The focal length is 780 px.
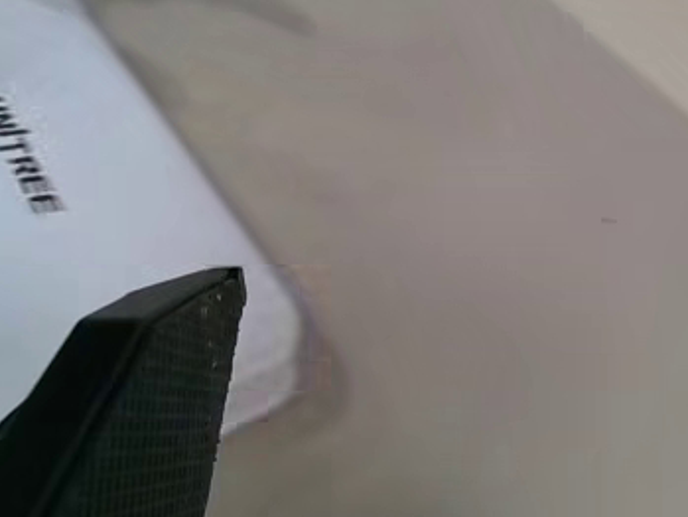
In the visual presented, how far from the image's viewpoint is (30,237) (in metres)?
0.207

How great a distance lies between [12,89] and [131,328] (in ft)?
0.604

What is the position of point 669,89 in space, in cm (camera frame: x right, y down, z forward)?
(15.1, -7.8, 33.9)

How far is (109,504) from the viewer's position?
68 mm

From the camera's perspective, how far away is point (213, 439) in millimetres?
95

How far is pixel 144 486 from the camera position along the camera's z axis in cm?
7.4

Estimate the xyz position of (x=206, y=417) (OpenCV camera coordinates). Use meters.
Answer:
(-0.015, 0.018, 0.092)

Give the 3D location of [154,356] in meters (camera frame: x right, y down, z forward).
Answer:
(-0.018, 0.009, 0.077)

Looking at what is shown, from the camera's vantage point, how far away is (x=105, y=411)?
0.068 m

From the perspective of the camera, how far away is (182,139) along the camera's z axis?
25.4 centimetres

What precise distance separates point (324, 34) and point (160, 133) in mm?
110

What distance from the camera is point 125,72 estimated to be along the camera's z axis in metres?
0.248

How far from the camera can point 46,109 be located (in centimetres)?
23.2

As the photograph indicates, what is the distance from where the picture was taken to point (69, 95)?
9.30 inches
